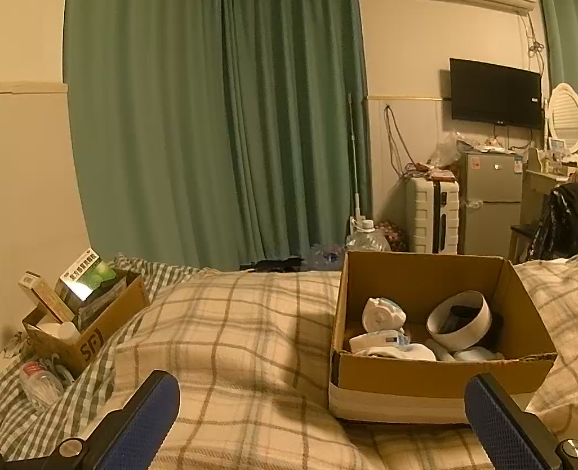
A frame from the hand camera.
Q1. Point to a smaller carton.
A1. column 93, row 330

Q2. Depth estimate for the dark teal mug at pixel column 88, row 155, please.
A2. Not in view

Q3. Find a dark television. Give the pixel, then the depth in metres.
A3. column 496, row 93, 1.88 m

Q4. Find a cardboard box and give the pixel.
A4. column 439, row 381

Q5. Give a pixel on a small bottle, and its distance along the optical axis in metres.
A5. column 39, row 384, 0.38 m

